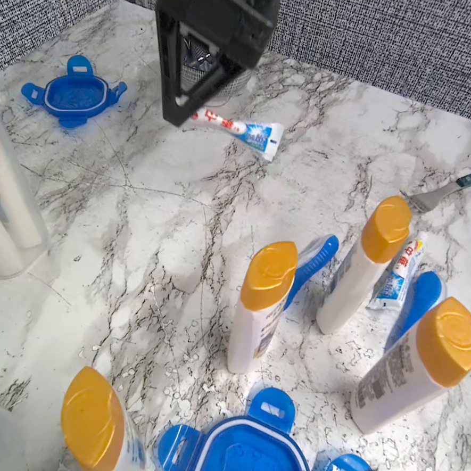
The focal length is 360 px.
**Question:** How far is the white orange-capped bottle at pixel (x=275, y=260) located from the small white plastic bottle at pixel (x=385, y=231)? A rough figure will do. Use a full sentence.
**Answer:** distance from the white orange-capped bottle at pixel (x=275, y=260) to the small white plastic bottle at pixel (x=385, y=231) is roughly 0.07 m

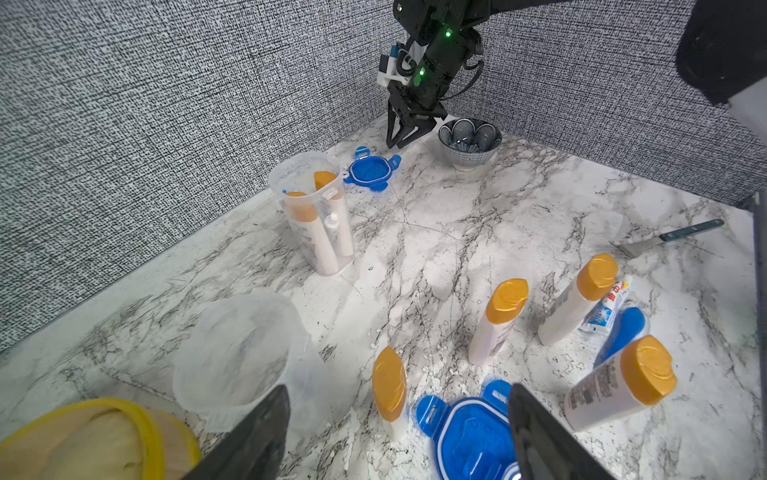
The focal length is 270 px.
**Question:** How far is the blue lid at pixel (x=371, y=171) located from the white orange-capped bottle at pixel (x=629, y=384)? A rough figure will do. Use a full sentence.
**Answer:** distance from the blue lid at pixel (x=371, y=171) to the white orange-capped bottle at pixel (x=629, y=384) is roughly 0.44 m

